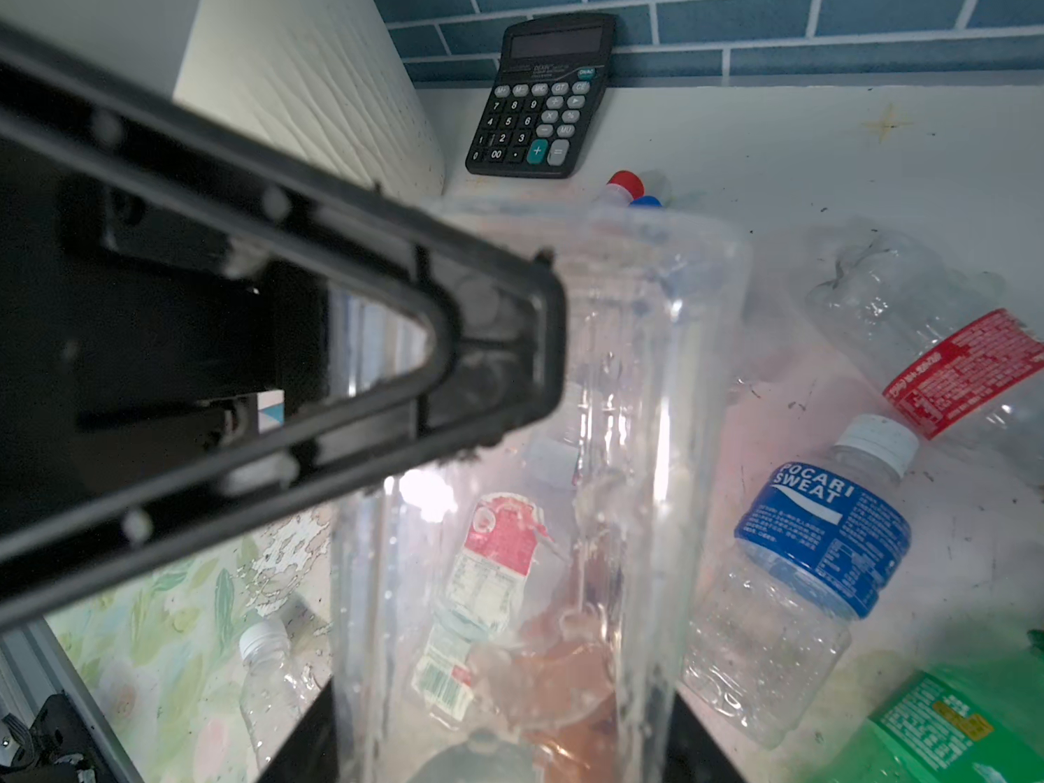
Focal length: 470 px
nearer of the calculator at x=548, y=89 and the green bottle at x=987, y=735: green bottle
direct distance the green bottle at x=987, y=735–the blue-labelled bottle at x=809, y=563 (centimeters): 8
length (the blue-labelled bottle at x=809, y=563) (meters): 0.17
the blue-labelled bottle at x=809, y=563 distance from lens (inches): 9
